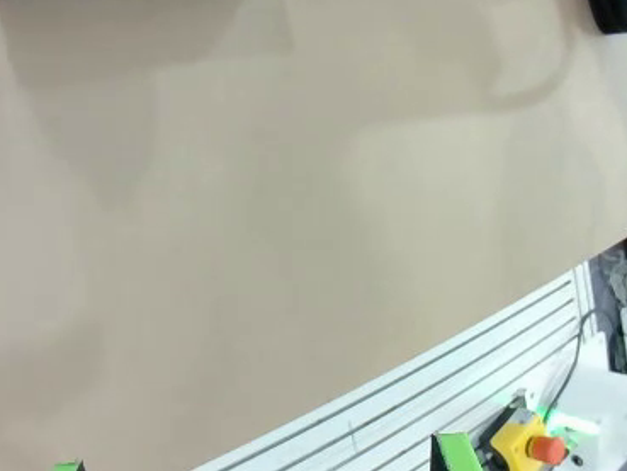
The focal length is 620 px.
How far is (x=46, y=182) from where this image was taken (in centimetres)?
36.3

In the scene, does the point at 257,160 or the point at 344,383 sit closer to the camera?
the point at 257,160

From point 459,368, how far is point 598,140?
1.150 ft

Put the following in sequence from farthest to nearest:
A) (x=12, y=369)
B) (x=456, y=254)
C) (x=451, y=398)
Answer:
(x=451, y=398) > (x=456, y=254) > (x=12, y=369)

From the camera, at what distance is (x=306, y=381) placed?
47.0 cm

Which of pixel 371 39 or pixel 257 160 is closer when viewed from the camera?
pixel 257 160

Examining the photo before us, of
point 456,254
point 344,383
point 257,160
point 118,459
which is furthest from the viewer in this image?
point 456,254

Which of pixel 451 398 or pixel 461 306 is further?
pixel 451 398

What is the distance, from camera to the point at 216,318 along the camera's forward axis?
428 mm

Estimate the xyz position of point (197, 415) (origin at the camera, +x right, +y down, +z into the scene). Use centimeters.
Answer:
(-8.0, 12.6, 41.5)

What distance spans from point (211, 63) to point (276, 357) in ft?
0.729

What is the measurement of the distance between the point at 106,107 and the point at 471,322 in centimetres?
38.8

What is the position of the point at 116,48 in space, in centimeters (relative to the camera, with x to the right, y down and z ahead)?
(-13.1, -12.9, 39.3)

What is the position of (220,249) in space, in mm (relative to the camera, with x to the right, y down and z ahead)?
(-65, 9, 432)

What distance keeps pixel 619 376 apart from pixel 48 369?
807 mm

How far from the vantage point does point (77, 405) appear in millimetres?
366

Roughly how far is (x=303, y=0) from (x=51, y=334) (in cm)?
32.4

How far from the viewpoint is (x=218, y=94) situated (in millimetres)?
437

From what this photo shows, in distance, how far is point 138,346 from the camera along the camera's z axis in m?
0.393

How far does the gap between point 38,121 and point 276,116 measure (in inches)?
7.04

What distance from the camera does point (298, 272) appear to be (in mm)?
469

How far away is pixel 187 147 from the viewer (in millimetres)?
421

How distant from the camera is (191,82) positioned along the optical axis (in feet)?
1.392
